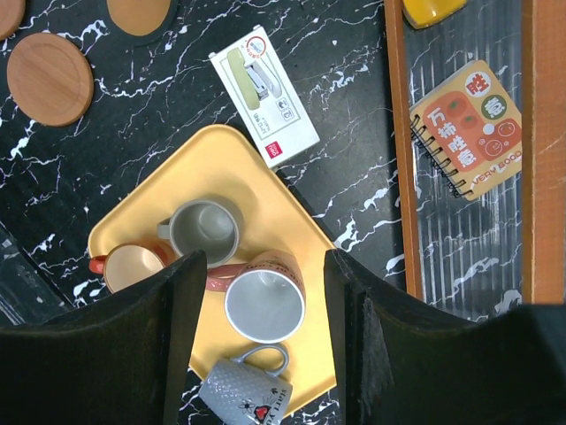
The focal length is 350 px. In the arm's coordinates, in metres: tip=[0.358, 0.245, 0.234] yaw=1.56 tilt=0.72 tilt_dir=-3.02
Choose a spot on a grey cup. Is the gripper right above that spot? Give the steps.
Grey cup: at (244, 394)
Going straight down, the gripper lands at: (293, 198)
Error right in the image ≈ -0.047 m
Error up in the image ≈ -0.198 m
Image right, in the arm's axes = (cos(yaw), sin(yaw)) = (cos(1.56), sin(1.56)) = (0.011, 1.000)
Image up, in the arm's axes = (-sin(yaw), cos(yaw)) = (-1.000, 0.011)
Move = error right × image right + error up × image up = -0.047 × (0.011, 1.000) + (-0.198) × (-1.000, 0.011) = (0.197, -0.049) m
Target = tip + move = (0.358, 0.245) + (0.197, -0.049) = (0.555, 0.196) m
Length of the move = √(0.197² + (-0.049)²) = 0.203 m
Lined up (within 0.02 m)? 0.203 ≥ 0.02, so no
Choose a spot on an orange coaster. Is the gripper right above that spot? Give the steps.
Orange coaster: at (49, 74)
Going straight down, the gripper lands at: (293, 198)
Error right in the image ≈ -0.249 m
Error up in the image ≈ 0.122 m
Image right, in the arm's axes = (cos(yaw), sin(yaw)) = (cos(1.56), sin(1.56)) = (0.011, 1.000)
Image up, in the arm's axes = (-sin(yaw), cos(yaw)) = (-1.000, 0.011)
Move = error right × image right + error up × image up = -0.249 × (0.011, 1.000) + 0.122 × (-1.000, 0.011) = (-0.125, -0.248) m
Target = tip + move = (0.358, 0.245) + (-0.125, -0.248) = (0.233, -0.003) m
Length of the move = √((-0.125)² + (-0.248)²) = 0.278 m
Lined up (within 0.02 m)? 0.278 ≥ 0.02, so no
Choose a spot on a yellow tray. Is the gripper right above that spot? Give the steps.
Yellow tray: at (217, 161)
Going straight down, the gripper lands at: (293, 198)
Error right in the image ≈ -0.079 m
Error up in the image ≈ 0.036 m
Image right, in the arm's axes = (cos(yaw), sin(yaw)) = (cos(1.56), sin(1.56)) = (0.011, 1.000)
Image up, in the arm's axes = (-sin(yaw), cos(yaw)) = (-1.000, 0.011)
Move = error right × image right + error up × image up = -0.079 × (0.011, 1.000) + 0.036 × (-1.000, 0.011) = (-0.037, -0.079) m
Target = tip + move = (0.358, 0.245) + (-0.037, -0.079) = (0.321, 0.166) m
Length of the move = √((-0.037)² + (-0.079)²) = 0.087 m
Lined up (within 0.02 m)? 0.087 ≥ 0.02, so no
